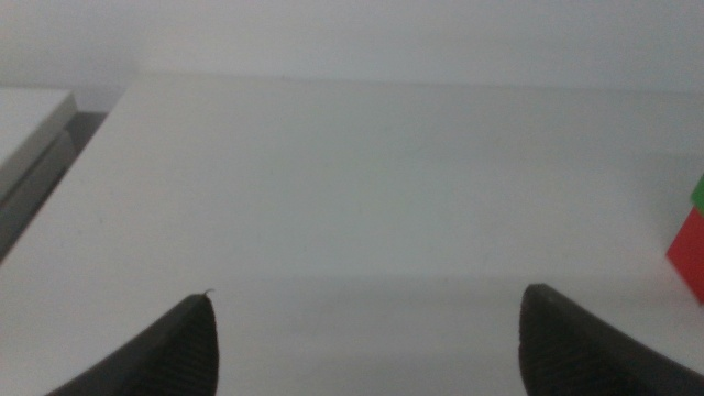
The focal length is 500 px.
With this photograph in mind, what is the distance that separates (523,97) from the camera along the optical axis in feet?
1.990

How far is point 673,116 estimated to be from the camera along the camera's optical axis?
0.585m

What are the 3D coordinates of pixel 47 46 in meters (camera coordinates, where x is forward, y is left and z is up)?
(0.591, 0.366, 0.182)

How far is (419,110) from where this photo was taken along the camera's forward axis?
0.565 metres

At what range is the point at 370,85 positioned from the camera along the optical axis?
0.615 meters

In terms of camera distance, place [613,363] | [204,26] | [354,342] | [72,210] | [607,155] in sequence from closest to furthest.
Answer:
1. [613,363]
2. [354,342]
3. [72,210]
4. [607,155]
5. [204,26]

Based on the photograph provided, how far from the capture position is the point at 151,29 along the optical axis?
0.582 meters

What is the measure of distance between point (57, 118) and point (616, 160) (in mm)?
576

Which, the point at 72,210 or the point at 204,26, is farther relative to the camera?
the point at 204,26

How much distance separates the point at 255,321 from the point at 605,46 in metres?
0.556

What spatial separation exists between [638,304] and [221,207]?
31.4 centimetres

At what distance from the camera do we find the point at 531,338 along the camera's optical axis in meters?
0.111

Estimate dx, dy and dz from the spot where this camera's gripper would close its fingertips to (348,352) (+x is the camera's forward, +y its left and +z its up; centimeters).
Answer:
(17.8, 0.9, -6.2)

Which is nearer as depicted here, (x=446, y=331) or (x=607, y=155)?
(x=446, y=331)

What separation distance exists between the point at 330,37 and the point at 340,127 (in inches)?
5.53

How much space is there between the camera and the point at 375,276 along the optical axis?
1.145 feet

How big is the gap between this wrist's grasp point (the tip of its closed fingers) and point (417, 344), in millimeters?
197

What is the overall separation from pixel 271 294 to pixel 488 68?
1.455 feet

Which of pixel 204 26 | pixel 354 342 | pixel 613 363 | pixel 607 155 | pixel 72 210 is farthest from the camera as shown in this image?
pixel 204 26

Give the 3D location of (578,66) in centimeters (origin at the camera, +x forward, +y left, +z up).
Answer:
(64.0, -28.2, 17.1)

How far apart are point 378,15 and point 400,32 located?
0.034 metres

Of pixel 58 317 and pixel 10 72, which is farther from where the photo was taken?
pixel 10 72

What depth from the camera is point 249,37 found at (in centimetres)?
59.3

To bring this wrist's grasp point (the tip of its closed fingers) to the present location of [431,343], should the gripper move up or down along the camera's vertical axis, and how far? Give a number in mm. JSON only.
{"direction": "down", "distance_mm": 59}

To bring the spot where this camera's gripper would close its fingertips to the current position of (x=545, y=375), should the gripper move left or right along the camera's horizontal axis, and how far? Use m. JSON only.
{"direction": "right", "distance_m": 0.036}

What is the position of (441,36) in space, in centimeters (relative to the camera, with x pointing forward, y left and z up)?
(60.8, -10.3, 20.0)

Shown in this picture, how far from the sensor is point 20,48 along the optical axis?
1.936 ft
